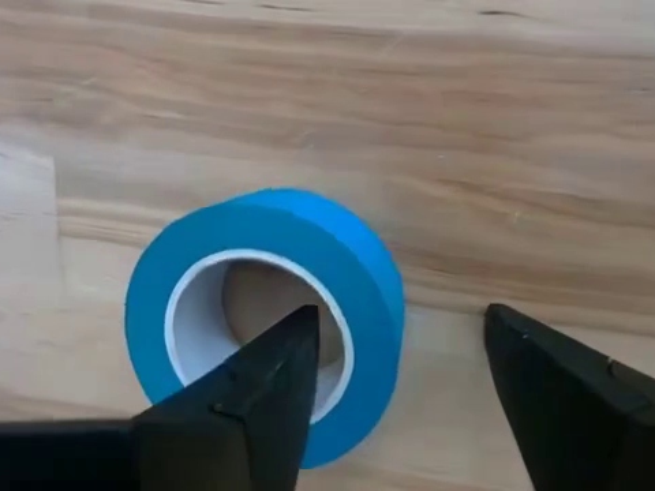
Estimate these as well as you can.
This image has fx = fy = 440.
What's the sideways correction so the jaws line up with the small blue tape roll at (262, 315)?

Measured left/right from the fingertips, the small blue tape roll at (262, 315) sits 3.9 cm to the left.

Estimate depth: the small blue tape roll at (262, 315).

Seen from the camera, the small blue tape roll at (262, 315) lies at a depth of 12.0 cm.

